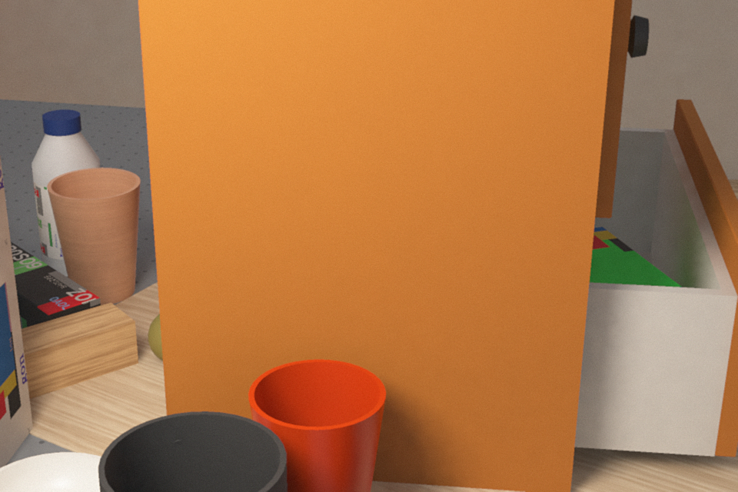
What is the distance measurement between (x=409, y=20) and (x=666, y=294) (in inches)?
8.71

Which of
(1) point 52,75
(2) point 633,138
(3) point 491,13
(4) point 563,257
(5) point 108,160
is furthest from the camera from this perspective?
(1) point 52,75

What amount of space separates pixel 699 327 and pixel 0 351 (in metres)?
0.415

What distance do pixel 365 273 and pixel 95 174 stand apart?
0.369 m

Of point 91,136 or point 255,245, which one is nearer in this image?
point 255,245

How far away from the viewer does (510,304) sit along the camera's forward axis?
68.2 cm

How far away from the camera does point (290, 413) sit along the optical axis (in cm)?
69.5

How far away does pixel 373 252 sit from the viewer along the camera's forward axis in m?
0.678

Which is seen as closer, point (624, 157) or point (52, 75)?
point (624, 157)

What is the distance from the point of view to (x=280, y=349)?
0.710 meters

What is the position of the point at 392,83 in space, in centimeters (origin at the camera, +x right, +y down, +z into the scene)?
(1.2, -8.5, 63.8)

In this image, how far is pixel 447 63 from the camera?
631mm

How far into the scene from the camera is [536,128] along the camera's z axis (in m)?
0.639

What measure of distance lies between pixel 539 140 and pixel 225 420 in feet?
0.723

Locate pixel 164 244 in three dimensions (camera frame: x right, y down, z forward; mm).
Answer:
(-117, -1, 690)

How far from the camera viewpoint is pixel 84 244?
3.050ft

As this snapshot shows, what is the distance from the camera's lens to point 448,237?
67.0cm

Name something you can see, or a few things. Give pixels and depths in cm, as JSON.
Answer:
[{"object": "block", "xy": [78, 348], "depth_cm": 83.5}]
